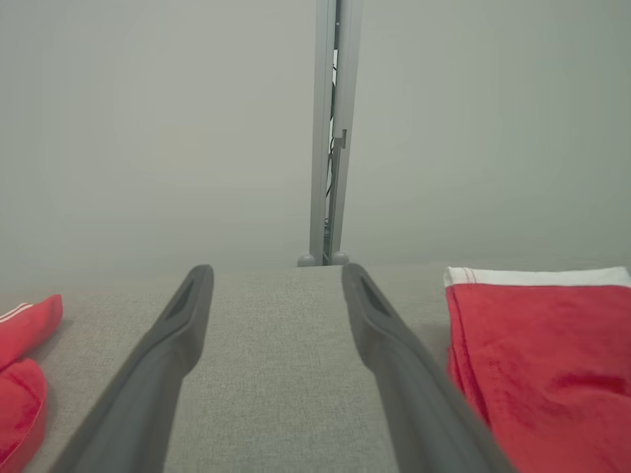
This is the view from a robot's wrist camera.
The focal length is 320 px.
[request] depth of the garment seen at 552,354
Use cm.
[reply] 21.4
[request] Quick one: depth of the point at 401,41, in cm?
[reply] 58.5
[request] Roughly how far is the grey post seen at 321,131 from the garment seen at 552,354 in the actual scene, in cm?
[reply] 51.6
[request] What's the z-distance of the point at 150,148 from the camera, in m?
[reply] 0.584
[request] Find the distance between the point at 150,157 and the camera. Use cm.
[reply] 59.1
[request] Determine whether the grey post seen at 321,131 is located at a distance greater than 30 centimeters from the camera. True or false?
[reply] True.
